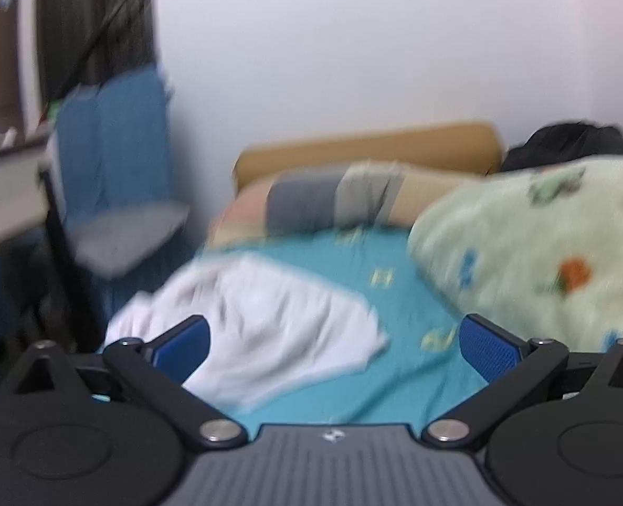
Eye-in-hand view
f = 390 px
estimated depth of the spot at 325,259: 24.9 in
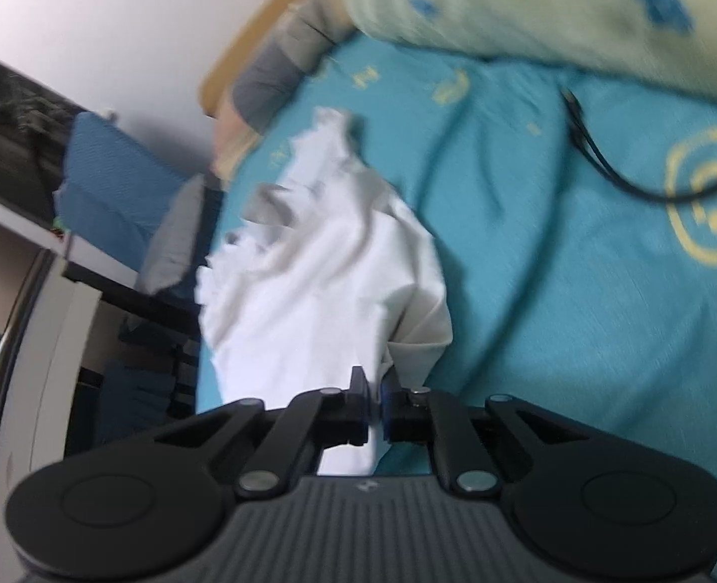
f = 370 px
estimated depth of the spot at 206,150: 47.5 in
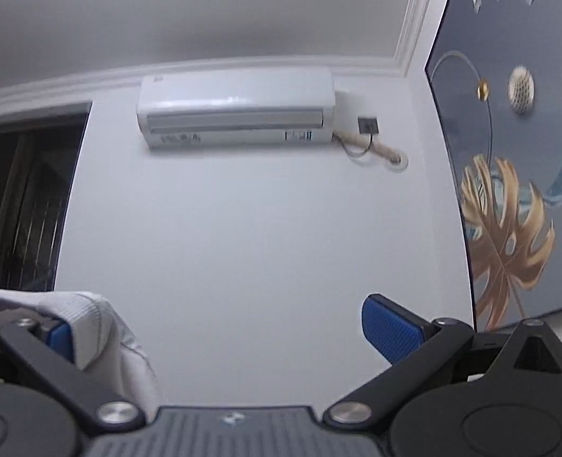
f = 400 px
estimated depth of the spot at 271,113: 55.6 in
